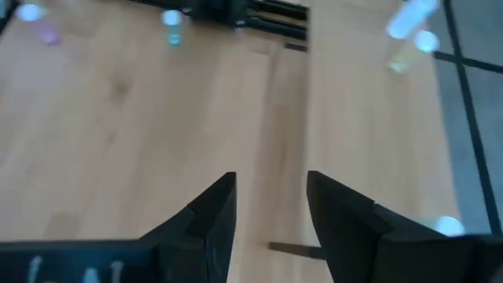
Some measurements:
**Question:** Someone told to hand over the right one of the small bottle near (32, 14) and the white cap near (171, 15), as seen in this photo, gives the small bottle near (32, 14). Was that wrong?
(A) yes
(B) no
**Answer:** (A)

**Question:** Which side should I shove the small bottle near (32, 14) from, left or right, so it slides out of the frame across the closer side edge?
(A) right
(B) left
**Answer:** (A)

